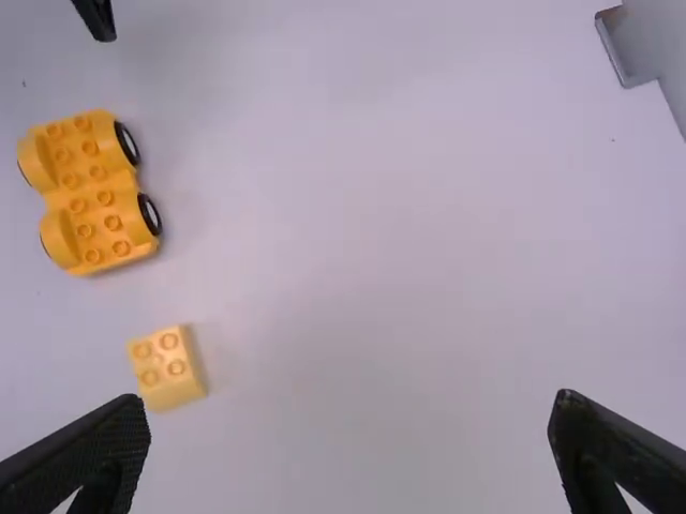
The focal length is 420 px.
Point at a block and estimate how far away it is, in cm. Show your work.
Position in the image: (167, 368)
Edge pixels: (157, 331), (178, 406)
Span in pixels = √((178 − 157)² + (406 − 331)²) = 78 px
Physical span ≈ 4.7 cm
Distance from the camera = focal length × physical span ÷ span in pixels = 420 × 4.7 ÷ 78 = 25.3 cm
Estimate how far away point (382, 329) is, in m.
0.280
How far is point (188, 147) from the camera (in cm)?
27.7
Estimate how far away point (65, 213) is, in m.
0.242
